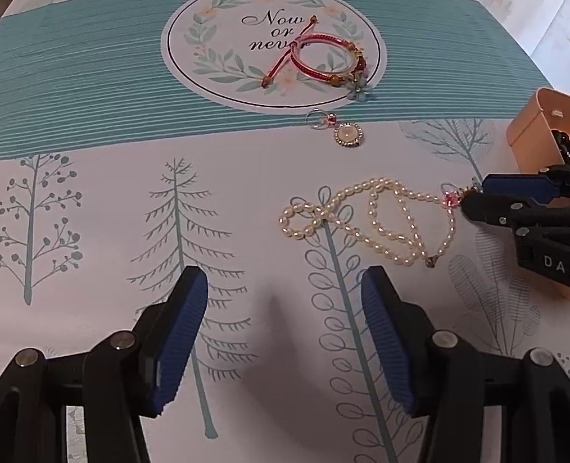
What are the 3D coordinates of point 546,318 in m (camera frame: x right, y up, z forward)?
(0.186, -0.072, 0.191)

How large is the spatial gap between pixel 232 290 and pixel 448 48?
32.0 centimetres

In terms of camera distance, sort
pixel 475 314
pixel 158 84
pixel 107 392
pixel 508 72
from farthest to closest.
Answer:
pixel 508 72
pixel 158 84
pixel 475 314
pixel 107 392

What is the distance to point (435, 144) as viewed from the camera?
23.8cm

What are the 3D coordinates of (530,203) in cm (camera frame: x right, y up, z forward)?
(13.4, 1.0, 15.3)

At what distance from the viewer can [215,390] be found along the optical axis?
16.1 centimetres

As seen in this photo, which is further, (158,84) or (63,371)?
(158,84)

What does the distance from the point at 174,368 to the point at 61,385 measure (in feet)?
0.10

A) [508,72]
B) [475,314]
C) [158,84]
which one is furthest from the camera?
[508,72]

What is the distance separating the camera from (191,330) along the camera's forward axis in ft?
0.34

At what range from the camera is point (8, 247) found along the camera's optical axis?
0.17m

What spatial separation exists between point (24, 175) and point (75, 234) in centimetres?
6.9

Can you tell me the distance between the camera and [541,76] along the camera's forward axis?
12.22 inches

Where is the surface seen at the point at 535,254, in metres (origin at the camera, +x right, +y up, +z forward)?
(0.111, -0.015, 0.125)

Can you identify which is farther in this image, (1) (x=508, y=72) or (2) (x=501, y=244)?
(1) (x=508, y=72)

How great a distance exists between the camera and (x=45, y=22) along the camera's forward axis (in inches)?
10.10

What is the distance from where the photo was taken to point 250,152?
21.7 cm

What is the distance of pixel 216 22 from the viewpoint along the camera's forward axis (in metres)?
0.27

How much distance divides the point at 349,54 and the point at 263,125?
0.12m

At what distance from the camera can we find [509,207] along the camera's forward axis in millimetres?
168

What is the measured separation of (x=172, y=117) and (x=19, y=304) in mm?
163

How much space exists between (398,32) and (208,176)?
249mm

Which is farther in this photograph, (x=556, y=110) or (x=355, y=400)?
(x=556, y=110)
